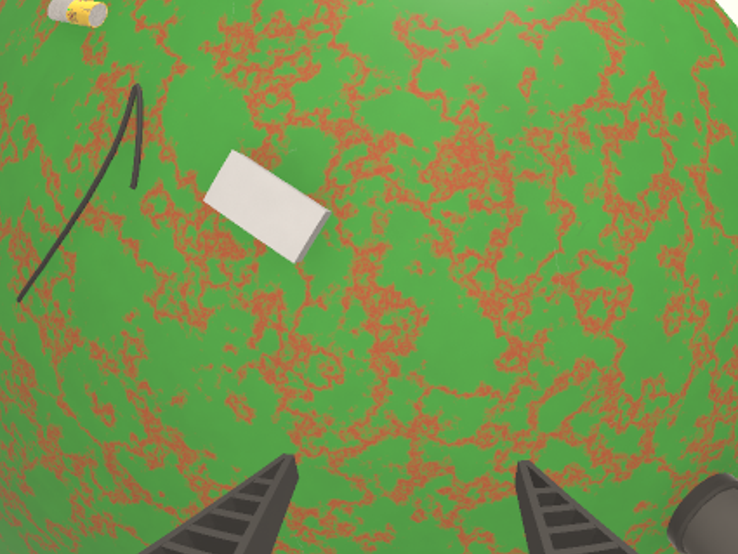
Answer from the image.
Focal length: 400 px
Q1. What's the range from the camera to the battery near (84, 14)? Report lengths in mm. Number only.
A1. 215

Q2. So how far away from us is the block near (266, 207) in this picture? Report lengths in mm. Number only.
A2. 220

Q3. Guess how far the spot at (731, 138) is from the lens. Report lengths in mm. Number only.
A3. 201

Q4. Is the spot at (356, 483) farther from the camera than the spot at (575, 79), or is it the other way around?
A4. spot at (356, 483)

